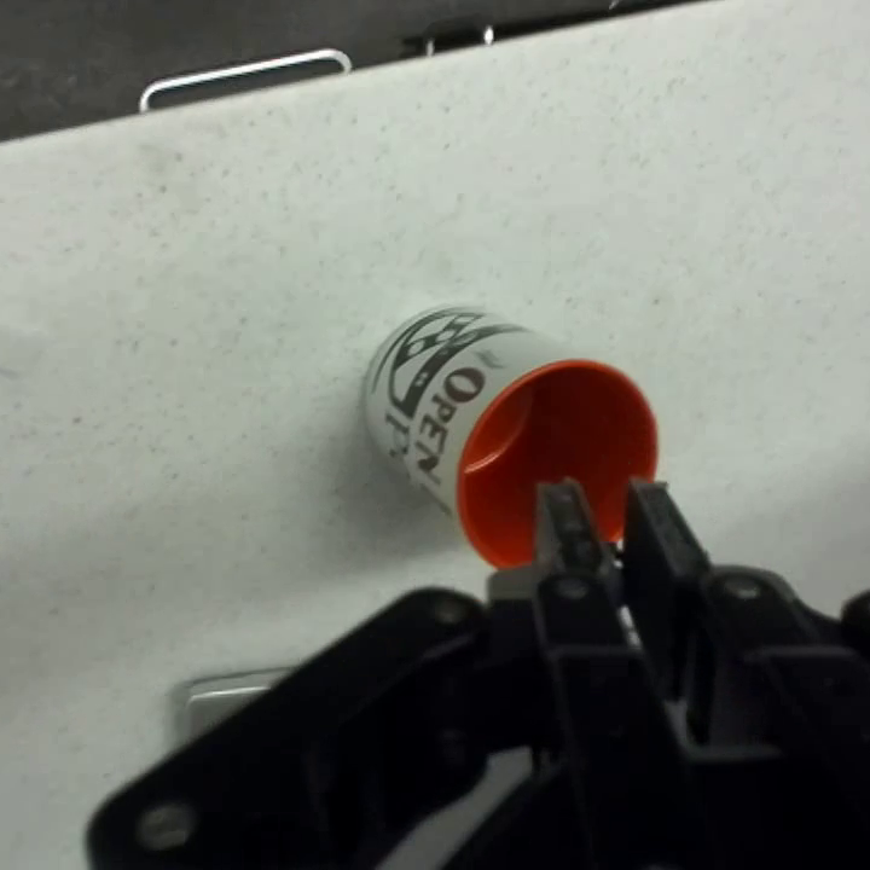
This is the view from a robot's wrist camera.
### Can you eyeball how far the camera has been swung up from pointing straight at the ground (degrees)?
Roughly 31°.

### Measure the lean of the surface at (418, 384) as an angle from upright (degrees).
Roughly 0°.

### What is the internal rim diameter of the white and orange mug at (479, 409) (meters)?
Roughly 0.073 m.

